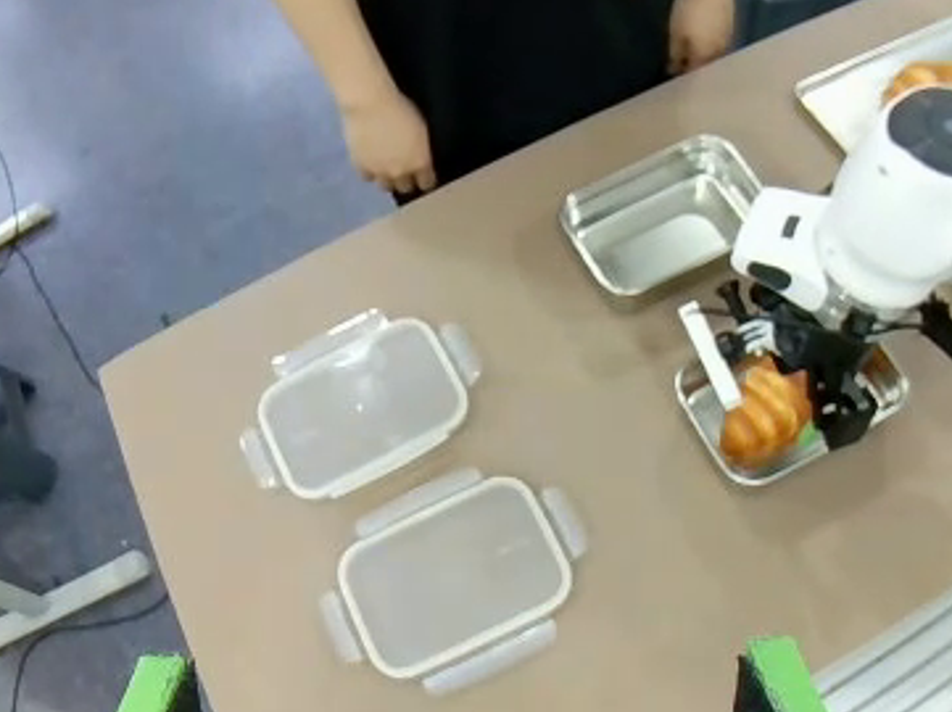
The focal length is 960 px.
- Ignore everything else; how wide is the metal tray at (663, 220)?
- Looks like 116 millimetres.
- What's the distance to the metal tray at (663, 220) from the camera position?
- 929 millimetres or so.
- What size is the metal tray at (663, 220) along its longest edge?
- About 188 millimetres, I think.
